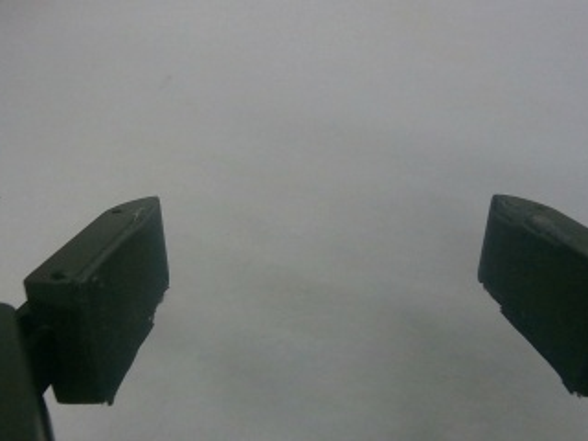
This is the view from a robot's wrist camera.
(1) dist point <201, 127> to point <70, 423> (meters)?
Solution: 0.113 m
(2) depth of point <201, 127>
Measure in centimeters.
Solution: 16.6 cm
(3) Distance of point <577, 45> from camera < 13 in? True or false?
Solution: True
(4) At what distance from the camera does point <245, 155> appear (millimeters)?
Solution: 158 mm
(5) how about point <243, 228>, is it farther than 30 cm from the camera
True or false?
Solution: False
